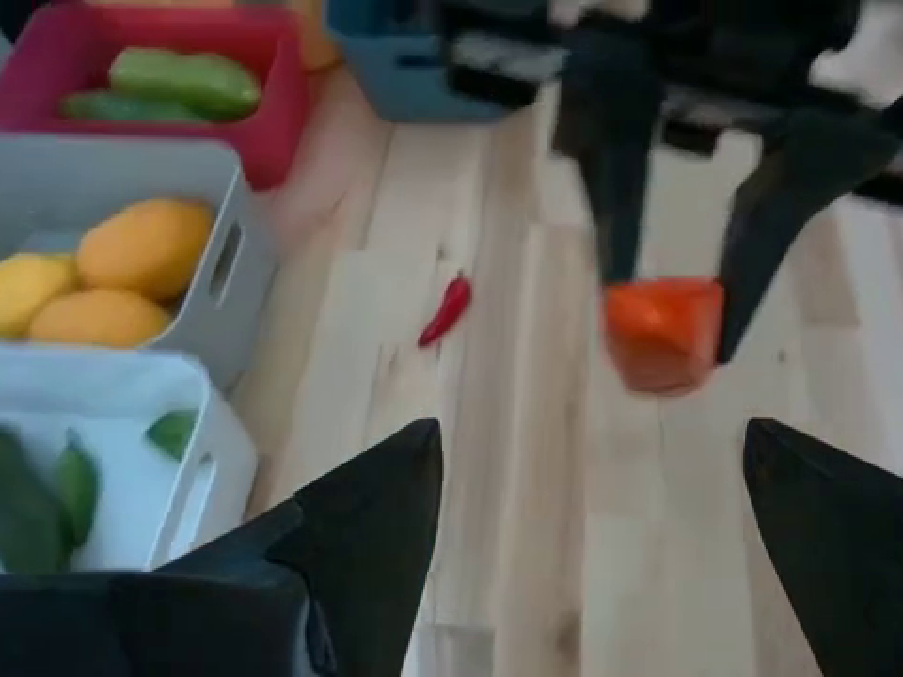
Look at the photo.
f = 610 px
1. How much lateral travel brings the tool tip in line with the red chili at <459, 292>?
left: 6.2cm
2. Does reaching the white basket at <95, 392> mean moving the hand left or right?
left
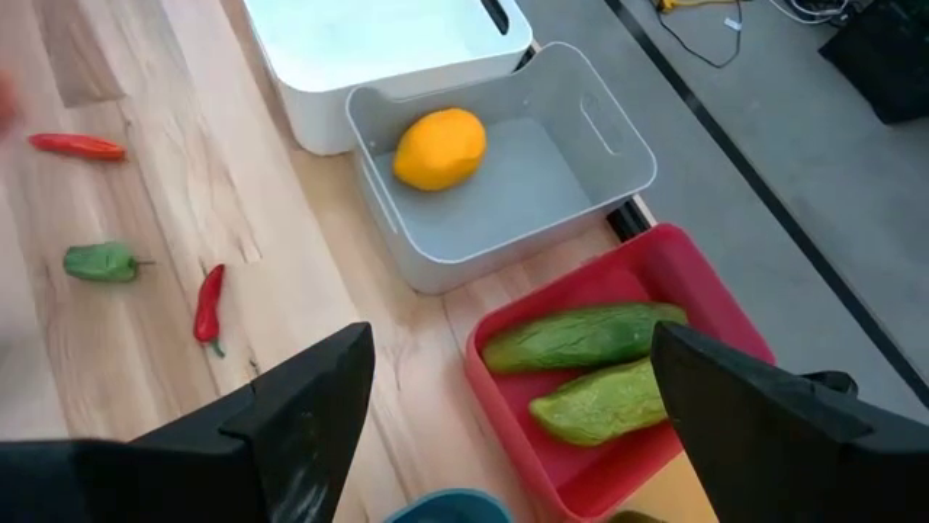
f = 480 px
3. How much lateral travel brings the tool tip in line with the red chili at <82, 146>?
left: 27.8cm
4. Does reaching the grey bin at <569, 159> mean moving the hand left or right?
right
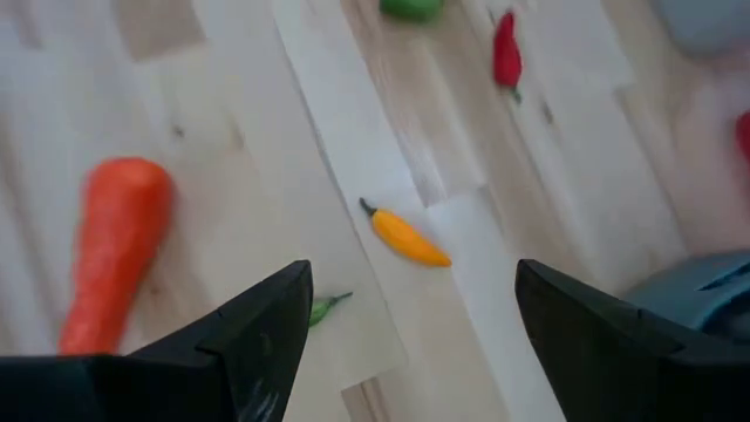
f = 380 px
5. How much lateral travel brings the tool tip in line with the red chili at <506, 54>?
right: 7.1cm
